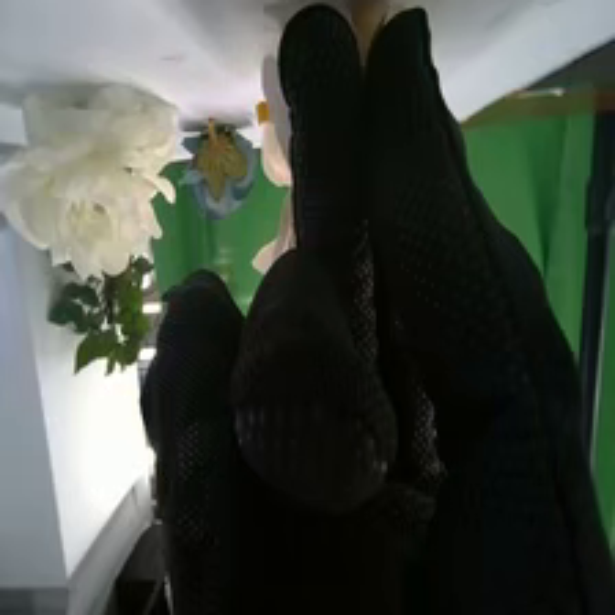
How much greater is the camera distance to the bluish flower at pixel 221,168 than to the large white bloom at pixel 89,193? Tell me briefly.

Close to 0.07 meters.

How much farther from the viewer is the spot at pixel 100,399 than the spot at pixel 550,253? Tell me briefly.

By about 1.61 meters.

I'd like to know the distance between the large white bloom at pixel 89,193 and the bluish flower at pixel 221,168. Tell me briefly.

roughly 0.08 meters

